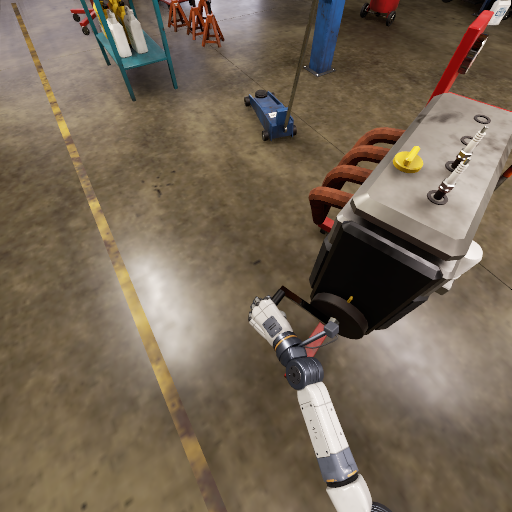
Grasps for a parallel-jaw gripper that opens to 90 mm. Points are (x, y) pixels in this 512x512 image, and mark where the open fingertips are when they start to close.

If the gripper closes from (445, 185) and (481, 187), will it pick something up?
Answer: No

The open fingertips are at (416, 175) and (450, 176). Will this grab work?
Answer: No

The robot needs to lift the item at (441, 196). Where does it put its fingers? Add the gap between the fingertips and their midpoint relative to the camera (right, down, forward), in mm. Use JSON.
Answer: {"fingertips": [[449, 163], [462, 187]], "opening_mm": 55, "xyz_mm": [314, -128, 415]}

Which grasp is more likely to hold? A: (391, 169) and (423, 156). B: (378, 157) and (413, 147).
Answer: A

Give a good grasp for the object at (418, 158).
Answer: [[388, 155], [427, 170]]

